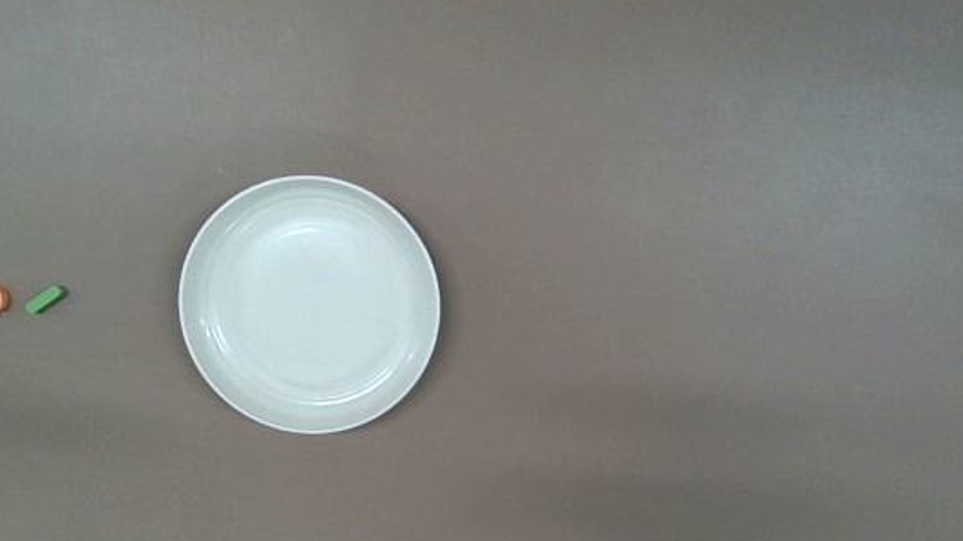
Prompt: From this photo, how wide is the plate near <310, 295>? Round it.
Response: about 20 cm

